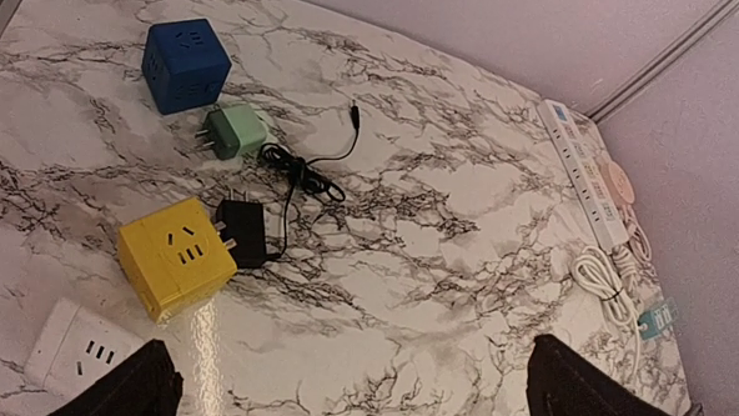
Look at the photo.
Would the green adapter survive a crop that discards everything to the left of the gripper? no
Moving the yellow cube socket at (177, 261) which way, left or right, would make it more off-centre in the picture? left
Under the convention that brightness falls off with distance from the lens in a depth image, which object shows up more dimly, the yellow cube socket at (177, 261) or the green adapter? the green adapter
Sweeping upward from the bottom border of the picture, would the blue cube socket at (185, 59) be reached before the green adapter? no
